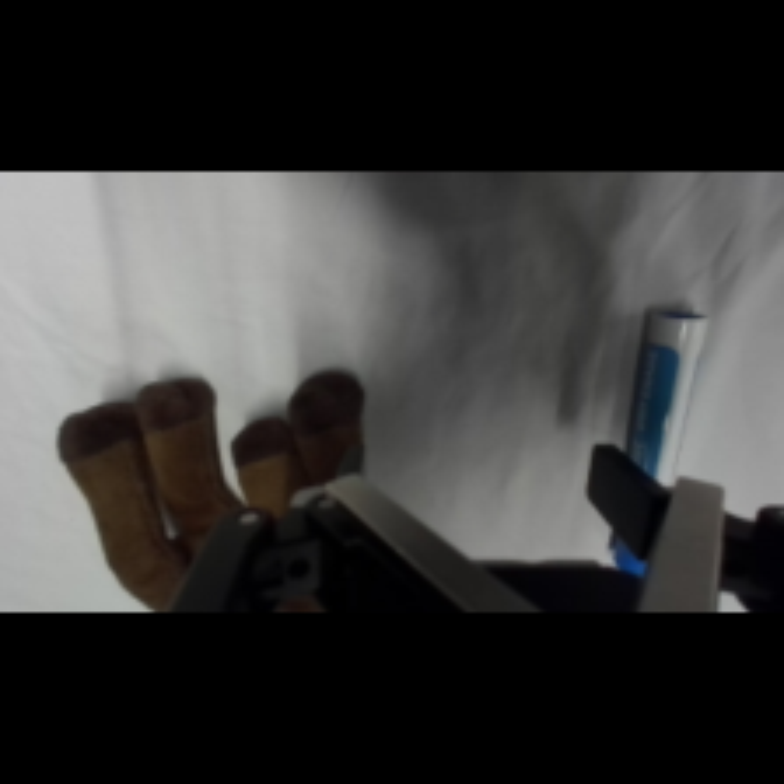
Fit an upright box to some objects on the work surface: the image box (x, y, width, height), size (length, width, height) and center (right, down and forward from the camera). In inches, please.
brown sock: [60, 402, 129, 207], [3.5, 1.1, 1.7], [-4.4, 1.8, 7.6] in
brown sock: [287, 371, 77, 112], [1.7, 1.2, 0.9], [-1.0, 0.5, 7.4] in

